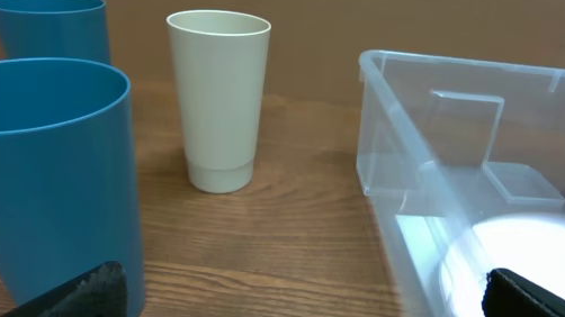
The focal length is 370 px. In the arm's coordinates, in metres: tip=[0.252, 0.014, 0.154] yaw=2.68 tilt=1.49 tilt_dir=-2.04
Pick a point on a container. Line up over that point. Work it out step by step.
Container: pixel (481, 129)
Spot straight below the gripper: below the image
Gap right in the image ≈ 0.223 m
Gap up in the image ≈ 0.329 m
Image right, in the arm's axes = (cos(yaw), sin(yaw)) = (cos(2.68), sin(2.68)) = (-0.895, 0.445)
Image up, in the arm's axes = (-sin(yaw), cos(yaw)) = (-0.445, -0.895)
Move = gap right × image right + gap up × image up = 0.223 × (-0.895, 0.445) + 0.329 × (-0.445, -0.895) = (-0.346, -0.195) m
Goal = tip + move = (0.252, 0.014) + (-0.346, -0.195) = (-0.094, -0.181) m
Distance to move = √((-0.346)² + (-0.195)²) = 0.397 m
Lined up before moving (within 0.02 m)? 0.397 ≥ 0.02, so no
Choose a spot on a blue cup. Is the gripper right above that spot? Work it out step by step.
Blue cup: pixel (51, 23)
Spot straight below the gripper: below the image
Gap right in the image ≈ -0.207 m
Gap up in the image ≈ 0.237 m
Image right, in the arm's axes = (cos(yaw), sin(yaw)) = (cos(2.68), sin(2.68)) = (-0.895, 0.445)
Image up, in the arm's axes = (-sin(yaw), cos(yaw)) = (-0.445, -0.895)
Move = gap right × image right + gap up × image up = -0.207 × (-0.895, 0.445) + 0.237 × (-0.445, -0.895) = (0.080, -0.304) m
Goal = tip + move = (0.252, 0.014) + (0.080, -0.304) = (0.332, -0.290) m
Distance to move = √(0.080² + (-0.304)²) = 0.314 m
Lined up (within 0.02 m)? 0.314 ≥ 0.02, so no
